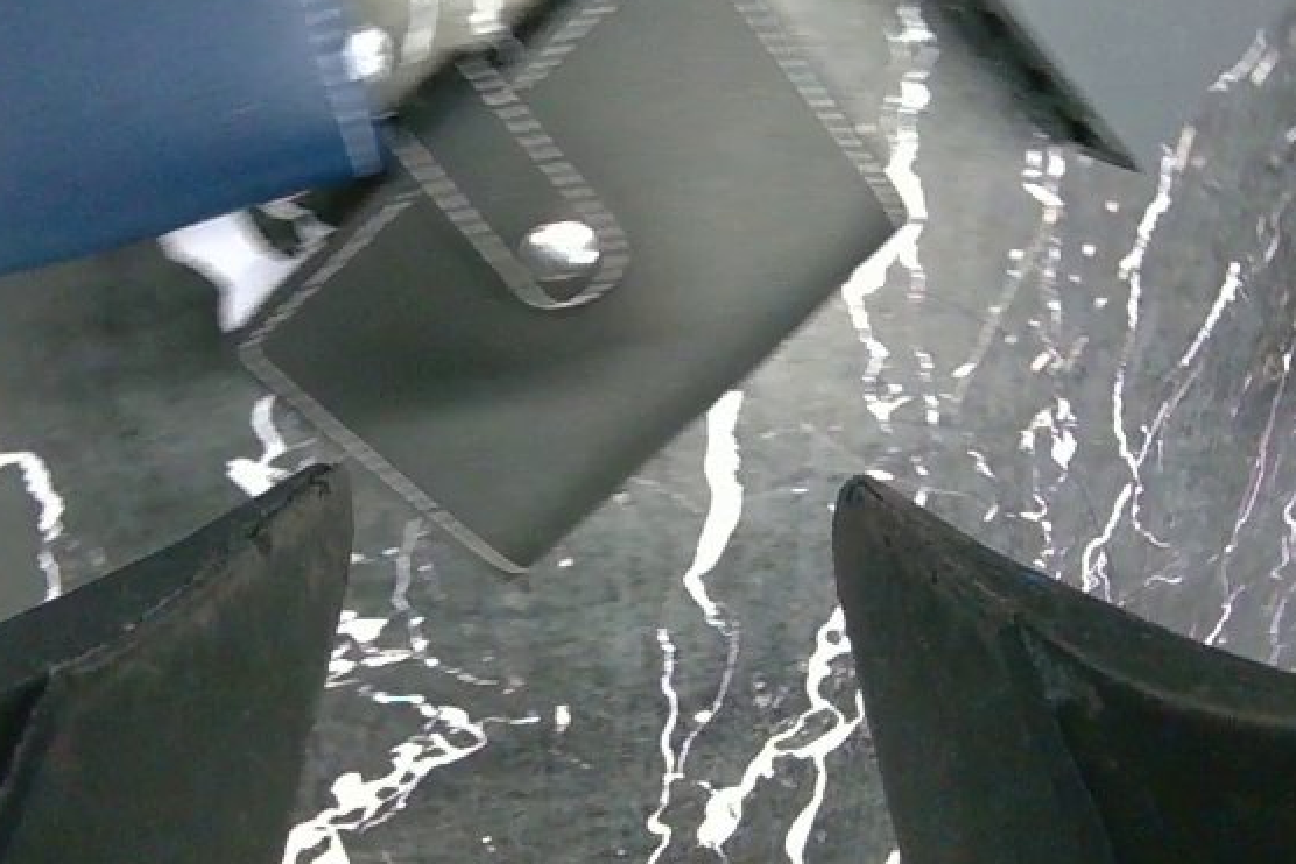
Looking at the card holder at 646,129, how wide is it?
Answer: 10.0 cm
